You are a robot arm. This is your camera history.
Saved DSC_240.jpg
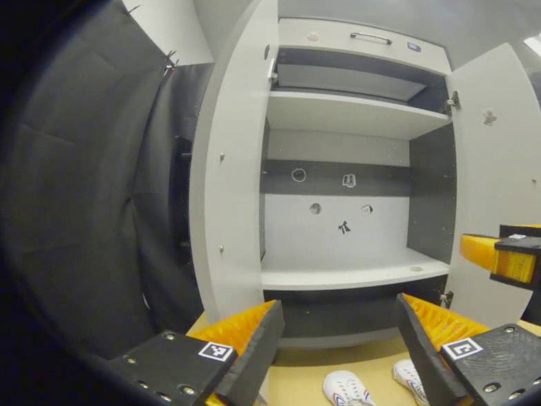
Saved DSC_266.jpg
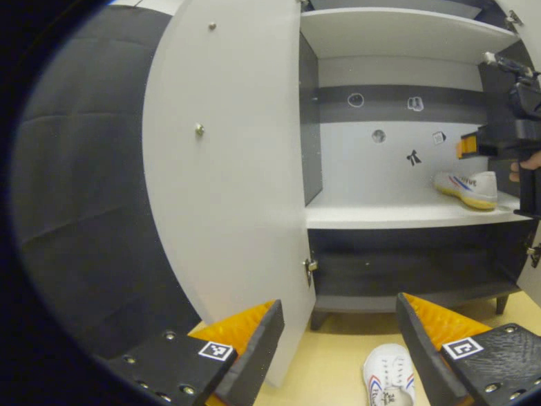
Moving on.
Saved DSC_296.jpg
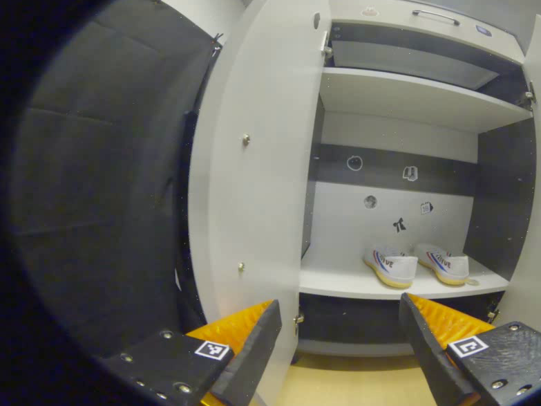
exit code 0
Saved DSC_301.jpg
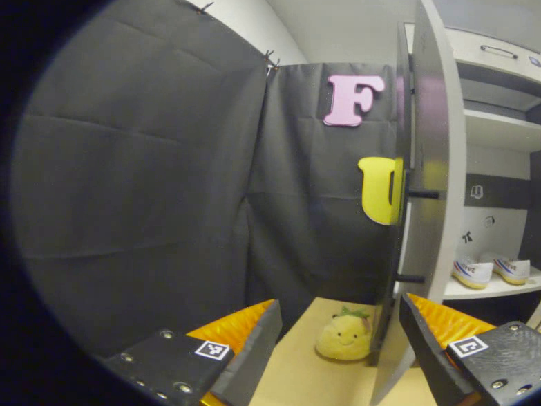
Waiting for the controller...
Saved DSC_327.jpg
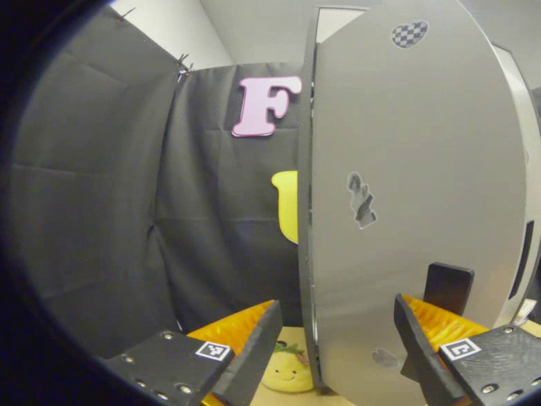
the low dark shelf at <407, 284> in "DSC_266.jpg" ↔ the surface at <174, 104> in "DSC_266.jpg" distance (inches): 20.0
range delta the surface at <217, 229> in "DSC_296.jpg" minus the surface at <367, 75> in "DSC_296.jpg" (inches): -8.5
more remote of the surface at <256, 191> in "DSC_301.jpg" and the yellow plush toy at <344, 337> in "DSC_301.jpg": surface at <256, 191> in "DSC_301.jpg"
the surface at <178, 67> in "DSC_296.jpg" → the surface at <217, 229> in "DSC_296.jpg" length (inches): 46.7
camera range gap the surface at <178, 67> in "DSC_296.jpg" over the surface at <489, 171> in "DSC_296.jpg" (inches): 19.0
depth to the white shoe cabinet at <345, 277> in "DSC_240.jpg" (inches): 17.8
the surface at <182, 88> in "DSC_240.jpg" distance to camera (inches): 29.1
